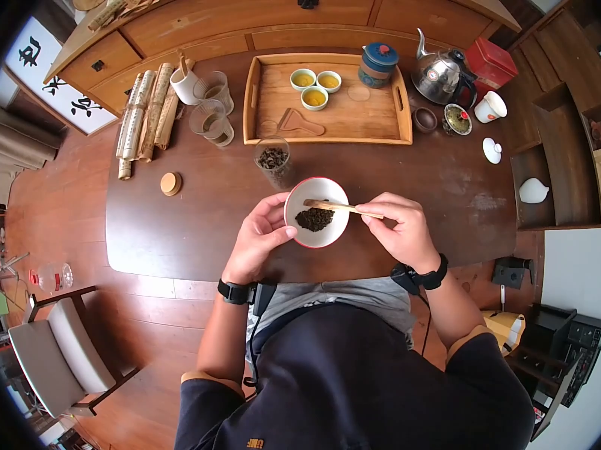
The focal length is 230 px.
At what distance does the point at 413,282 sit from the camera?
36.0cm

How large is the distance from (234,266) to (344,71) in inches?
20.23

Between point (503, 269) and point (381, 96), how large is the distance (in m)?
1.557

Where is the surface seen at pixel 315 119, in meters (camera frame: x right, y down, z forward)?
(0.030, -0.234, 0.471)

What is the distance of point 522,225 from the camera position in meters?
1.206

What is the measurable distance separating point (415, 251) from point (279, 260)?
0.297m

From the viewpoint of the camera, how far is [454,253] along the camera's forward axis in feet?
1.524

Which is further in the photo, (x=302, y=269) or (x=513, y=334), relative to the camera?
(x=513, y=334)

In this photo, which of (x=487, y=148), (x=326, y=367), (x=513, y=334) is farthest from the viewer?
(x=513, y=334)

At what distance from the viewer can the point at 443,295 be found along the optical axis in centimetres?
32.4

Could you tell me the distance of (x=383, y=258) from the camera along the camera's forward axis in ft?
1.552

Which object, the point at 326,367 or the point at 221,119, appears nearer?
the point at 326,367

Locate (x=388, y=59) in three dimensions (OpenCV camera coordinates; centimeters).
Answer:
(17.8, -34.9, 36.6)

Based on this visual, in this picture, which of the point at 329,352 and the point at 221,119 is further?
the point at 221,119

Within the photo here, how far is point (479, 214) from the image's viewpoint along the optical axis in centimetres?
46.6

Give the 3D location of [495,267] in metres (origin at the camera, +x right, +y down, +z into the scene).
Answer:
(1.346, 0.305, 1.163)

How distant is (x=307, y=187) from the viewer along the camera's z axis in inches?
16.42

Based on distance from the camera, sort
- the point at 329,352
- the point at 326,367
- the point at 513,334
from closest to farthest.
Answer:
1. the point at 326,367
2. the point at 329,352
3. the point at 513,334

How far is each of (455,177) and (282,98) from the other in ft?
1.523

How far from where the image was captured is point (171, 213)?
48.6cm

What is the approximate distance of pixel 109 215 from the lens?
0.484m

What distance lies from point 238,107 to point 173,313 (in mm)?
1140

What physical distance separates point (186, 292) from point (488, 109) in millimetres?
1473
